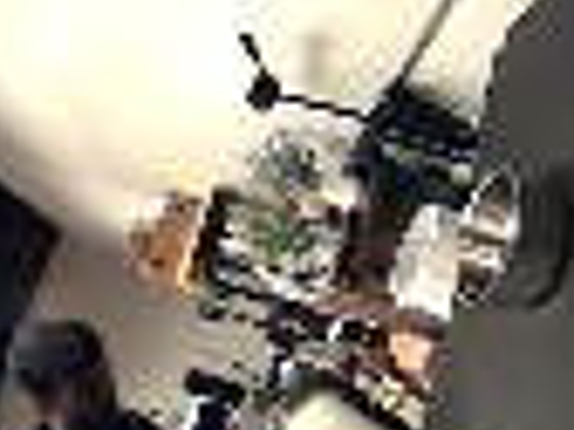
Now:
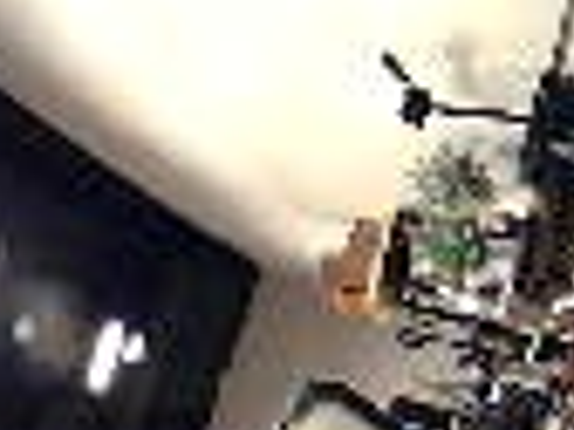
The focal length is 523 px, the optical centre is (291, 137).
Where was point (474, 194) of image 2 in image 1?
[302, 181]
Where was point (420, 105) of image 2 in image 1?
[267, 92]
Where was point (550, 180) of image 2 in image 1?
[374, 178]
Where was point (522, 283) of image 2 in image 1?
[341, 272]
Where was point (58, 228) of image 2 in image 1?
out of view
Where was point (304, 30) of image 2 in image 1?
out of view
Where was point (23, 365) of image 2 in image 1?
out of view
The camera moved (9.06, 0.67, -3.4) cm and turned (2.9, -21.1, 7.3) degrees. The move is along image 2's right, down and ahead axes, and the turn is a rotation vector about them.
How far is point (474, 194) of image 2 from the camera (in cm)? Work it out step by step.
Same point in image 1: (302, 181)
Lens distortion: too large to triangulate
Depth ≈ 166.3 cm
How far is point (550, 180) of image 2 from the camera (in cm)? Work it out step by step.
Same point in image 1: (374, 178)
Lens distortion: too large to triangulate
Depth ≈ 155.4 cm
